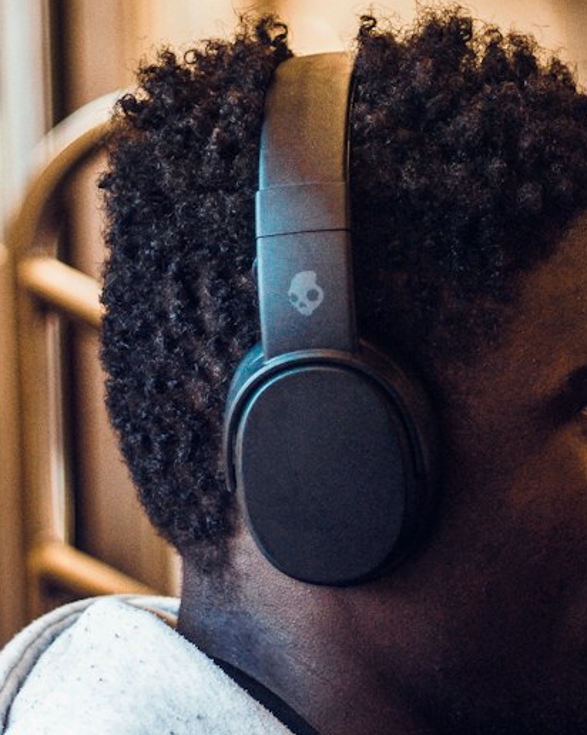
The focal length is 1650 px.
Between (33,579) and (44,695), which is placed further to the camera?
(33,579)

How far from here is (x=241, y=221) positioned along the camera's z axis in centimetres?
89

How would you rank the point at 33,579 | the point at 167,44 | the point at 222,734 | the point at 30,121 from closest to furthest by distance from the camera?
the point at 222,734, the point at 167,44, the point at 33,579, the point at 30,121

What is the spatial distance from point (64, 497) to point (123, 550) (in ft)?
3.55

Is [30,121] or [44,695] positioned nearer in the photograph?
[44,695]

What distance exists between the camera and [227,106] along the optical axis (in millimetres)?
900

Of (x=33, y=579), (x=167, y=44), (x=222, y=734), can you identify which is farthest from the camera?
(x=33, y=579)

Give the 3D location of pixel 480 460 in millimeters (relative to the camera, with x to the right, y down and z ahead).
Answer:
(100, 49, 882)

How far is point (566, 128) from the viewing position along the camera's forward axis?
0.91 meters

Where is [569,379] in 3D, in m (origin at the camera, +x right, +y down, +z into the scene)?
(0.15, 0.01, 0.89)

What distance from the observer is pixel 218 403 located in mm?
906

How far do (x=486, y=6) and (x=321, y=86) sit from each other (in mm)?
6412

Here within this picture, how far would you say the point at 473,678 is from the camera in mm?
898

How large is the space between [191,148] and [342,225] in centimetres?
14

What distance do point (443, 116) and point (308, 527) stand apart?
9.1 inches

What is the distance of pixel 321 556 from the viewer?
2.75 ft

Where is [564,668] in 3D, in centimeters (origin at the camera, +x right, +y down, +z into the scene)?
(15, 16, 91)

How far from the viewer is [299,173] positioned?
2.72 ft

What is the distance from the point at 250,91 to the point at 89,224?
1.99m

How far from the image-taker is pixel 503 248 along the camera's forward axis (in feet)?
2.84

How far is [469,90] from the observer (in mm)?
890

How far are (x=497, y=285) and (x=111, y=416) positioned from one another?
25 cm

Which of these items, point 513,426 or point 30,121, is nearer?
point 513,426
